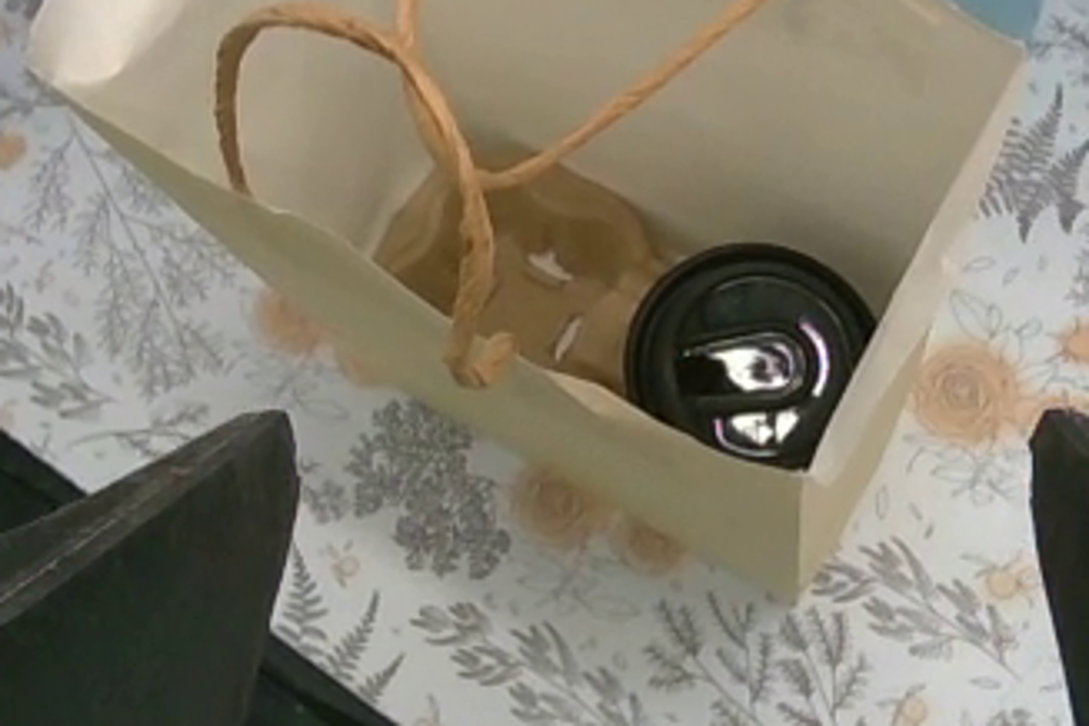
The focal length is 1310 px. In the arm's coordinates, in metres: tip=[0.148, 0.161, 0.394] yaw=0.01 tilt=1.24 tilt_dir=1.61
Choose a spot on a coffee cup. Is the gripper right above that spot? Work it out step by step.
Coffee cup: at (747, 358)
Where the gripper would land: (762, 679)
Error right in the image ≈ 0.001 m
Error up in the image ≈ 0.093 m
Image right, in the arm's axes = (cos(yaw), sin(yaw)) = (cos(0.01), sin(0.01)) = (1.000, 0.010)
Image up, in the arm's axes = (-sin(yaw), cos(yaw)) = (-0.010, 1.000)
Move = error right * image right + error up * image up = 0.001 * (1.000, 0.010) + 0.093 * (-0.010, 1.000) = (0.000, 0.093) m
New position = tip + move = (0.148, 0.161) + (0.000, 0.093) = (0.148, 0.254) m
Length of the move = sqrt(0.000^2 + 0.093^2) = 0.093 m
Lined up (within 0.02 m)? 0.093 >= 0.02, so no
